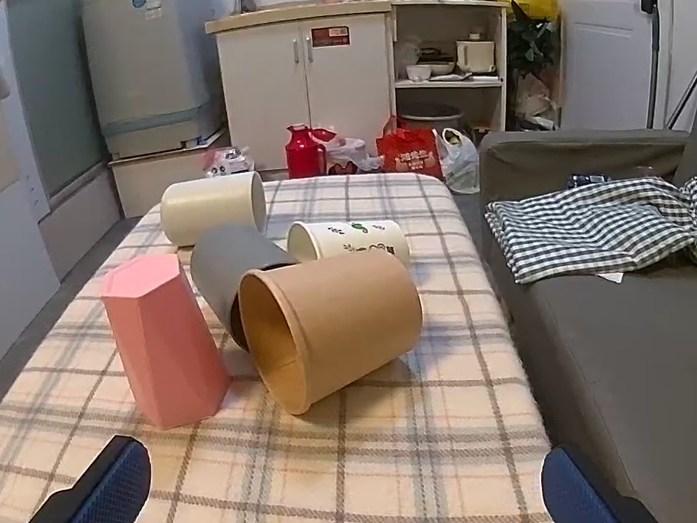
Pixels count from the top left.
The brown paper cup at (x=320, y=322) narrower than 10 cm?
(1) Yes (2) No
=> 1
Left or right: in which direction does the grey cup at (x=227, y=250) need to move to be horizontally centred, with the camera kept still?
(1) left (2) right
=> 2
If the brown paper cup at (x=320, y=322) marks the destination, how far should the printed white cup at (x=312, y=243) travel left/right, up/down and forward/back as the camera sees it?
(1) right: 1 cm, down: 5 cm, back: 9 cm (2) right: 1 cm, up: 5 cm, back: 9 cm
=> 1
